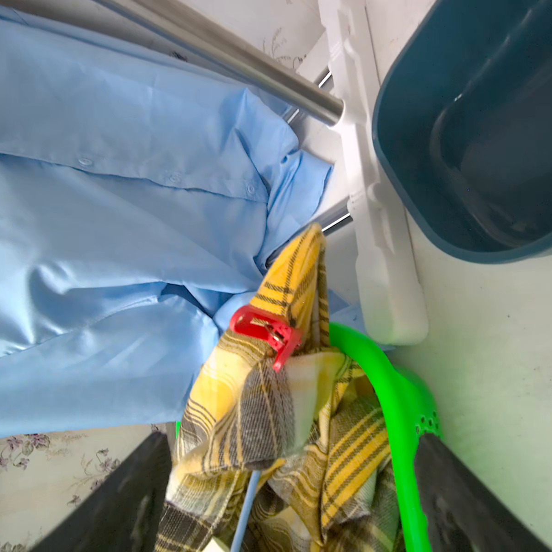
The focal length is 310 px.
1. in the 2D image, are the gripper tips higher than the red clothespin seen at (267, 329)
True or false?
False
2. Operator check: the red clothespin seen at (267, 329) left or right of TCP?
left
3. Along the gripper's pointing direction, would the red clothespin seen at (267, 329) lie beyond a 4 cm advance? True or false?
True
